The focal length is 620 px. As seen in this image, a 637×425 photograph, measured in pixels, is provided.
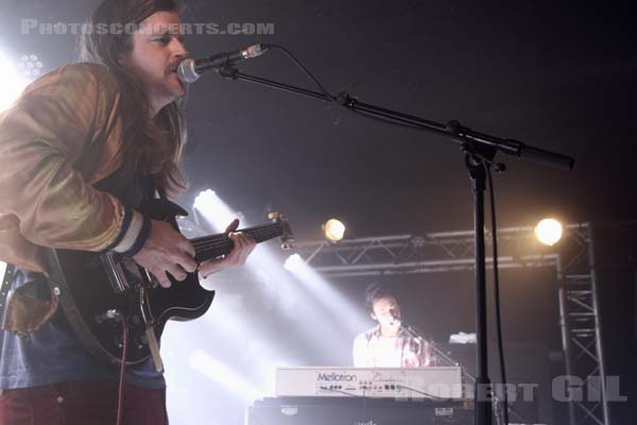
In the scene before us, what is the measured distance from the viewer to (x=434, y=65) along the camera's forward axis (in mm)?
6219

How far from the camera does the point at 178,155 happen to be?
2201mm

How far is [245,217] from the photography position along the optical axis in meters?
9.41

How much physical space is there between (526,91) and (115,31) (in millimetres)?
5561

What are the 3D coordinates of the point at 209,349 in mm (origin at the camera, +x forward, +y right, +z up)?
(9406, -1648, -2066)

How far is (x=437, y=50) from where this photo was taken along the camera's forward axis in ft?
19.5

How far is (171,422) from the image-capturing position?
8.74 m

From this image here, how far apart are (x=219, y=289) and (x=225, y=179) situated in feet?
5.91

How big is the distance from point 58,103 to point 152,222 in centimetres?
38

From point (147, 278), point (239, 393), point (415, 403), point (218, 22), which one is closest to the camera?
point (147, 278)

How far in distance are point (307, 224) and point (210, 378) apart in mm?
2712

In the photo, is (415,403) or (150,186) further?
(415,403)

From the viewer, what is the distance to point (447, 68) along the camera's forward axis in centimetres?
629

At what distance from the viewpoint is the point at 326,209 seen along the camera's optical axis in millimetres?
9359

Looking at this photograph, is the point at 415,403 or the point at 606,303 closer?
the point at 415,403

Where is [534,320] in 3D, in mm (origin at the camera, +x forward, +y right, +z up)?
(8125, 2826, -1409)

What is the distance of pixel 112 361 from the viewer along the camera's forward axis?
1553 mm

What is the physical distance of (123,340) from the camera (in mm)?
1586

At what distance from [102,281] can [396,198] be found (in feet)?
24.9

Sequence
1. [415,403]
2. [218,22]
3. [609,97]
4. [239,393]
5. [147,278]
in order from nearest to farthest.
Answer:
[147,278]
[415,403]
[218,22]
[609,97]
[239,393]

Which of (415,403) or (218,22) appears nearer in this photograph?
(415,403)

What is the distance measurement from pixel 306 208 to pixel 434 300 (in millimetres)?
2332

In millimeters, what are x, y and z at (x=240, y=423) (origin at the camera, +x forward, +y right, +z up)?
(9031, -1134, -3064)
